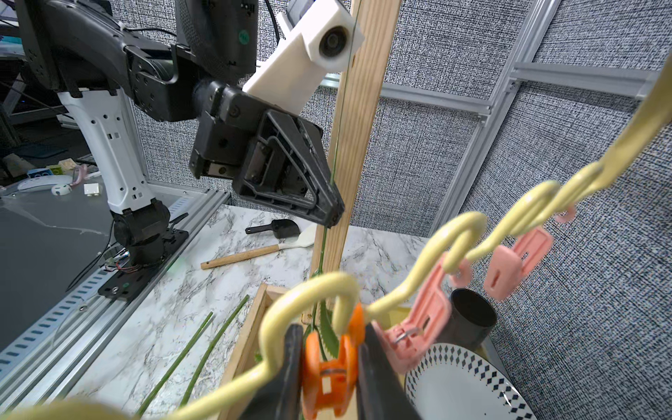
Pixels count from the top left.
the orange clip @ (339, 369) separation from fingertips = 1.8 cm.
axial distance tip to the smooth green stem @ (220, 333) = 22.7 cm.
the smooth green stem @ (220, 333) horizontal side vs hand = Left.
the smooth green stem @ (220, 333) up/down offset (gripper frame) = Down 30.8 cm.
